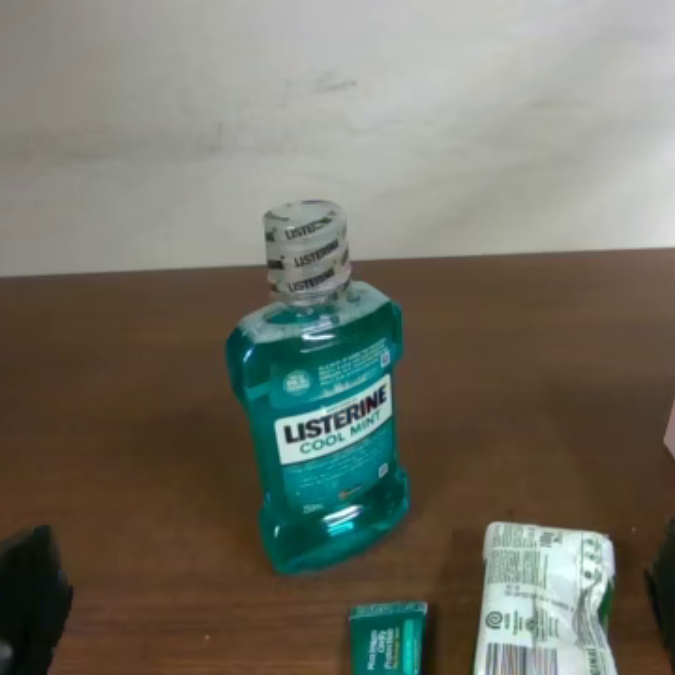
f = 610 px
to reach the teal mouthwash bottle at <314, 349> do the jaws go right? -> no
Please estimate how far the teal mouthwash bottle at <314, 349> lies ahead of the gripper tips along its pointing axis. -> 14.1 centimeters
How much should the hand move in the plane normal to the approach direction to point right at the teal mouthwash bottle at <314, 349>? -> left: 1.9 centimeters, down: 3.6 centimeters
